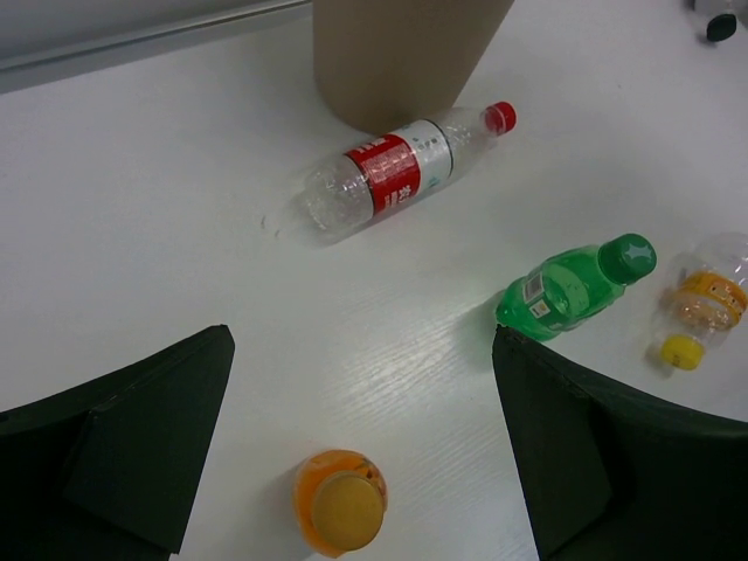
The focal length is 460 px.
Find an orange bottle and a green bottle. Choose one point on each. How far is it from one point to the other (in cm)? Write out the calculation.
Orange bottle: pixel (339, 487), depth ≈ 25.0 cm
Green bottle: pixel (580, 281), depth ≈ 32.1 cm
Offset in the image plane ≈ 19.9 cm
Depth offset = 32.1 - 25.0 = 7.1 cm
Distance = √(offset in the image plane² + depth offset²) = √(19.9² + 7.1²) = 21.1 cm
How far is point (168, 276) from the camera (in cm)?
38.9
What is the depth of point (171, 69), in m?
0.461
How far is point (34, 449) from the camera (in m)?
0.067
